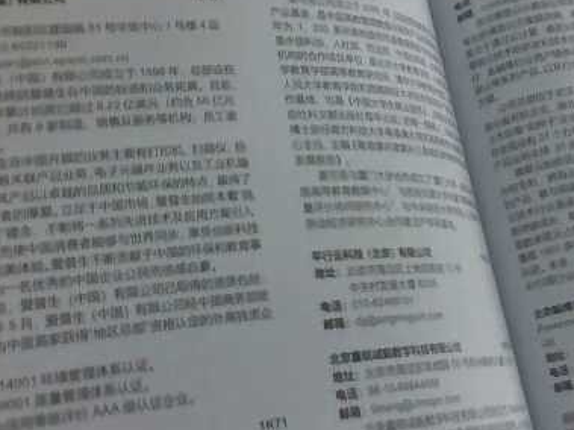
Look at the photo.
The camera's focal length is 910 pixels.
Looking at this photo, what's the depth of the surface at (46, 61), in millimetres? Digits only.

217

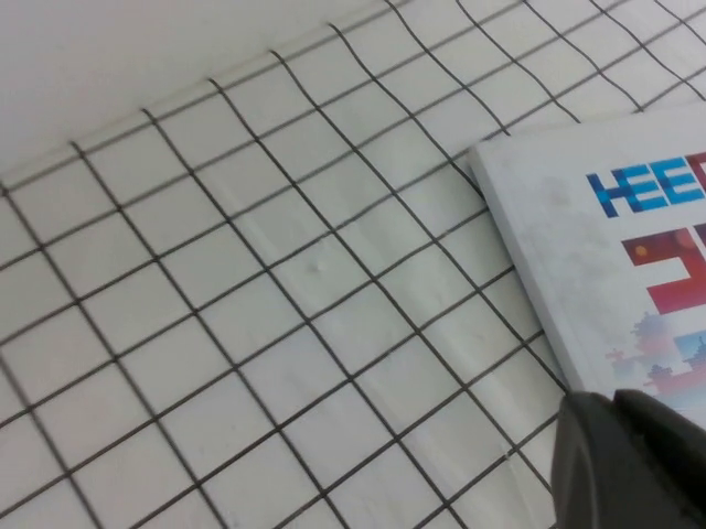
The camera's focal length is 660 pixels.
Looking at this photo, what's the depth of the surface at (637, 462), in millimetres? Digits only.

86

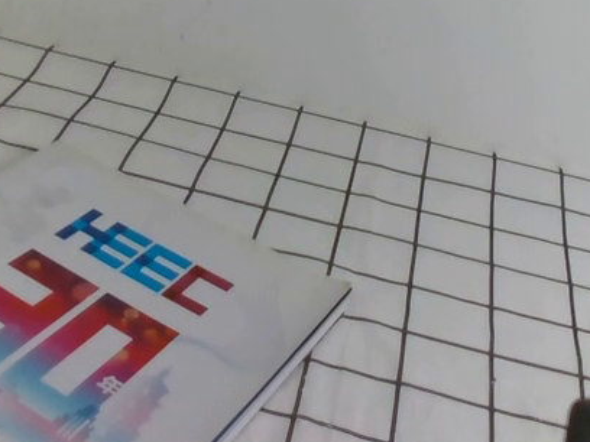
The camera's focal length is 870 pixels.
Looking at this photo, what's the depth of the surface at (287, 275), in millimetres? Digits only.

481

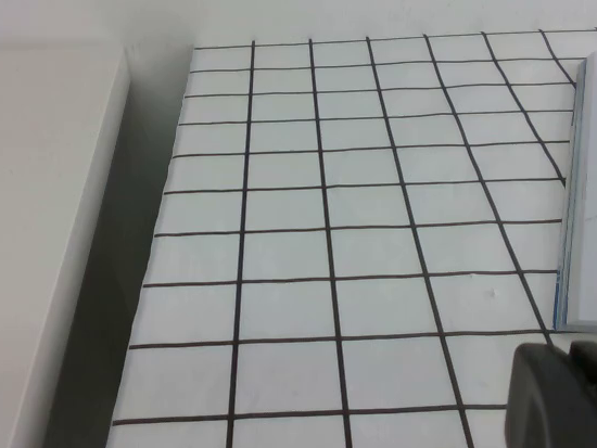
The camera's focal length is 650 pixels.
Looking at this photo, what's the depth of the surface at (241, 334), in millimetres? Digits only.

328

